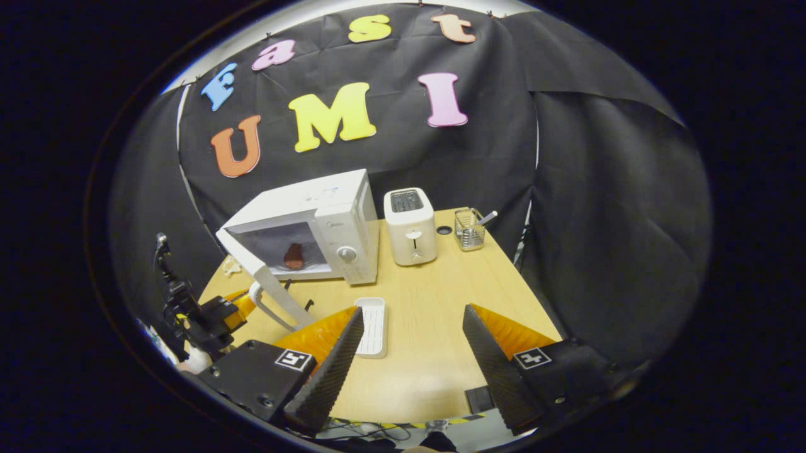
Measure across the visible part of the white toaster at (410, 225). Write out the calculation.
Physical size ≈ 12.3 cm
Edge pixels: (387, 230), (434, 222)
Size in pixels = sqrt((434 - 387)^2 + (230 - 222)^2) = 48 px
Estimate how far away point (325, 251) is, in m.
0.482
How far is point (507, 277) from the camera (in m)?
0.476
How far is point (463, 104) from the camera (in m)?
0.659
